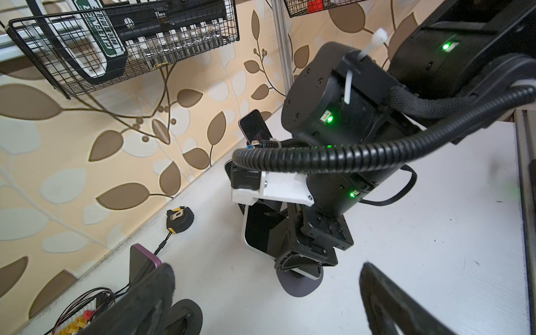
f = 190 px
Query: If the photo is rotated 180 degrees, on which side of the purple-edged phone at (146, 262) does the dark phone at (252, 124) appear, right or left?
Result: left
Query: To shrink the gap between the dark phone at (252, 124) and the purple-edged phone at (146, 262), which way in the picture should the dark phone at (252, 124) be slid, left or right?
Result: left
